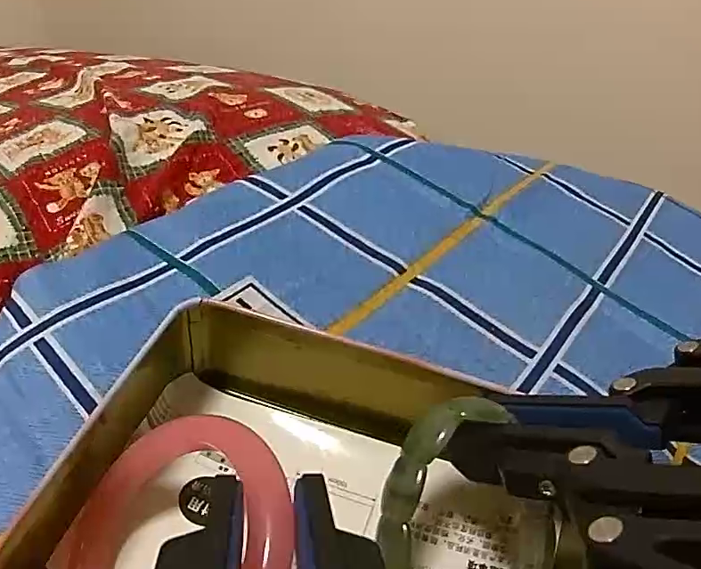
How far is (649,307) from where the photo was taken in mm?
273

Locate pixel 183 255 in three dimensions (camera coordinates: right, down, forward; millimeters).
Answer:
(-81, -15, 260)

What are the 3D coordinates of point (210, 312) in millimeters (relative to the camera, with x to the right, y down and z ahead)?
(-47, 9, 182)

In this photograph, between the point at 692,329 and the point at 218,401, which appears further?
the point at 692,329

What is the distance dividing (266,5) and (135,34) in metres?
0.580

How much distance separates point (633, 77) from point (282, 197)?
1064 mm

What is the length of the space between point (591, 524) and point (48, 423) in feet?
0.590

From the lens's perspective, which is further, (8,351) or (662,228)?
(662,228)

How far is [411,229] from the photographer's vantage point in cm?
29.6

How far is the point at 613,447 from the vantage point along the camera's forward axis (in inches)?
4.53

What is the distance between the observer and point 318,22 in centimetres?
133.8

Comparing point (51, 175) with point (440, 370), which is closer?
point (440, 370)

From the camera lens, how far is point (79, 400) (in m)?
0.184

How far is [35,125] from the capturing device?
0.417m

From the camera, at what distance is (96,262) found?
24.6cm

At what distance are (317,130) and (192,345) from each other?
0.968 feet

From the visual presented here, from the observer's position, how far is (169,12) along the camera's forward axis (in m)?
1.534
